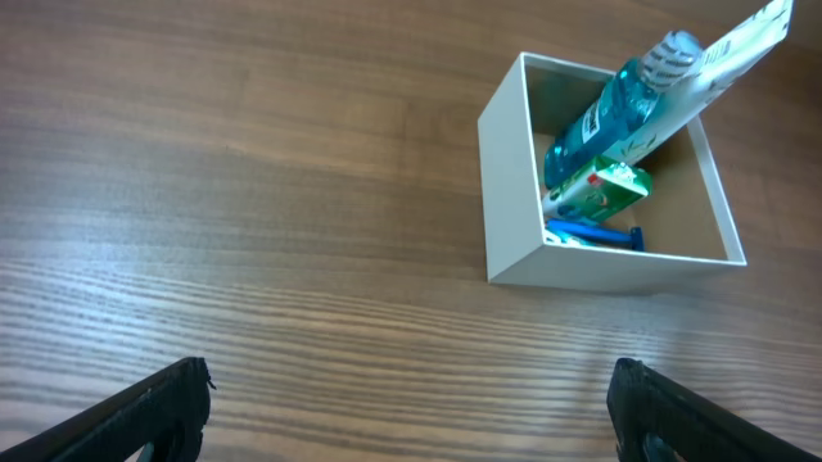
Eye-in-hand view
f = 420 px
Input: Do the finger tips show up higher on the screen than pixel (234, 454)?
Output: Yes.
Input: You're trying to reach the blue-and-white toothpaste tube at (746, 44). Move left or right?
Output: Right.
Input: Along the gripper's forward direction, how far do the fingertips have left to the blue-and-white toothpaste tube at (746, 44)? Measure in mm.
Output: 260mm.
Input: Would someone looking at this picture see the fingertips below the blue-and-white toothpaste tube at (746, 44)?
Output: Yes.
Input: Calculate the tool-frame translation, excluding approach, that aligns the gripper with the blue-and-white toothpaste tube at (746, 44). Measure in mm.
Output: 244mm to the right, 63mm up.
